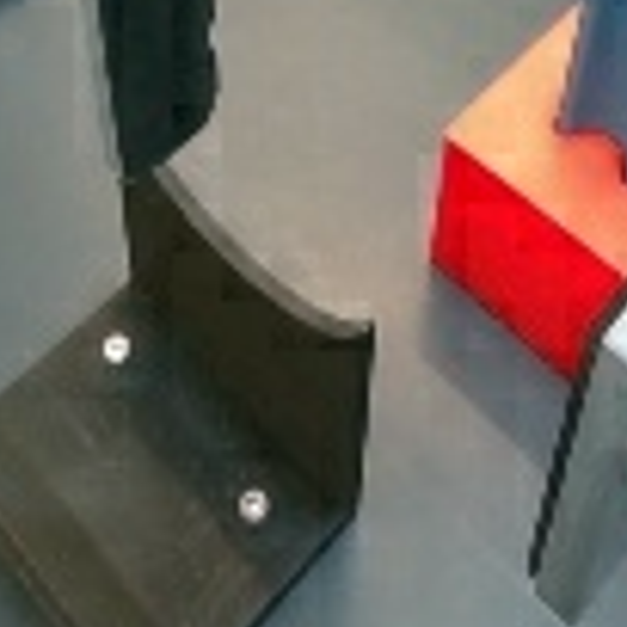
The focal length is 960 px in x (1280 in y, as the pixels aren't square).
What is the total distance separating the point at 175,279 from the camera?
14.15 inches

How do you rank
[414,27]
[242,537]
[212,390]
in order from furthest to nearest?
[414,27]
[212,390]
[242,537]

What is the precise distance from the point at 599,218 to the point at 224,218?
0.156 metres

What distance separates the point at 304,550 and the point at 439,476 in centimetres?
5.8

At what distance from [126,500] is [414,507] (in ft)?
0.340

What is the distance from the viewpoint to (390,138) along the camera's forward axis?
449mm

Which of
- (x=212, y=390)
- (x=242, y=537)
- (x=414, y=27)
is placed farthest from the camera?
(x=414, y=27)

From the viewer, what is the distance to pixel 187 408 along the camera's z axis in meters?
0.357

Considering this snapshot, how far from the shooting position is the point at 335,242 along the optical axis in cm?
41.4

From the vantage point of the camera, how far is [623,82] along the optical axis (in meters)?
0.357

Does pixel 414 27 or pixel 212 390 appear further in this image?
pixel 414 27

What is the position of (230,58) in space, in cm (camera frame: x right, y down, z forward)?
(-4.0, -9.0, 47.6)

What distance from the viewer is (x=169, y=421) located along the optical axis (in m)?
0.353

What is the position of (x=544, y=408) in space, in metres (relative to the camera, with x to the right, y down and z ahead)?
(0.089, 0.028, 0.371)

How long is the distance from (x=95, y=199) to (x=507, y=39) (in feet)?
0.690

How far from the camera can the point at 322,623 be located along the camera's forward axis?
0.320 meters

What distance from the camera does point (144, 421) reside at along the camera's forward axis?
353mm

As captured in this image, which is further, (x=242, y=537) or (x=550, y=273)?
(x=550, y=273)

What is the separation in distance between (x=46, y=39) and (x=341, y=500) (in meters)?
0.250

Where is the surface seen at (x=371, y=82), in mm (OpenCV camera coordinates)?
(28, -80, 469)

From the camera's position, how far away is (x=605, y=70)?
0.360 m

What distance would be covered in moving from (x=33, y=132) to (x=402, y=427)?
0.665 ft
